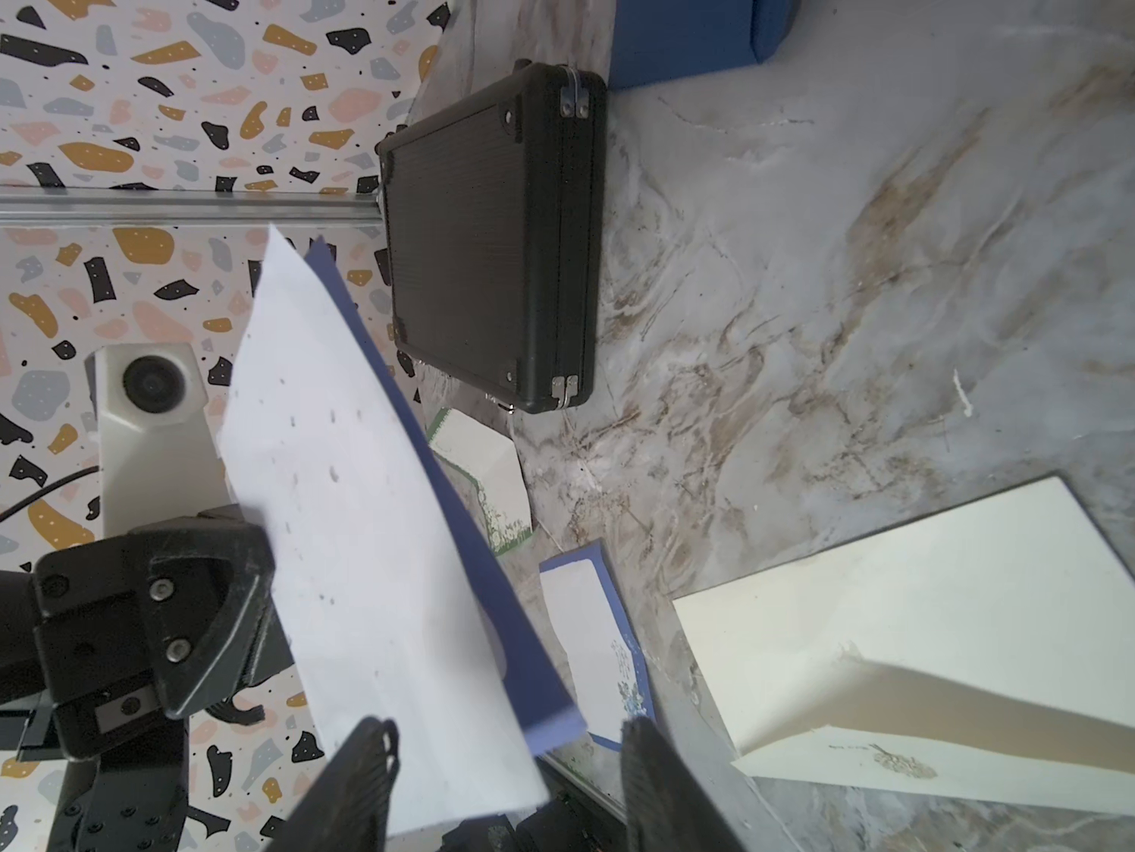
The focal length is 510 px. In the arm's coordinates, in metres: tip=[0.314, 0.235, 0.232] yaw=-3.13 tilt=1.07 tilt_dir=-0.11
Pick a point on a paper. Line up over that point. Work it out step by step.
Paper: at (960, 655)
Where the gripper would land: (524, 736)
Error right in the picture ≈ 0.000 m
Error up in the picture ≈ -0.069 m (measured parallel to the ground, though from here the point appears above the landing spot)
Picture right, in the arm's axes = (cos(yaw), sin(yaw)) = (cos(-3.13), sin(-3.13)) = (-1.000, -0.012)
Picture up, in the arm's axes = (-sin(yaw), cos(yaw)) = (0.012, -1.000)
Move = error right · picture right + error up · picture up = 0.000 · (-1.000, -0.012) + (-0.069) · (0.012, -1.000) = (-0.001, 0.069) m
New position = tip + move = (0.314, 0.235) + (-0.001, 0.069) = (0.313, 0.304) m
Length of the move = √((-0.001)² + 0.069²) = 0.069 m
Already lined up (within 0.02 m)? 0.069 ≥ 0.02, so no
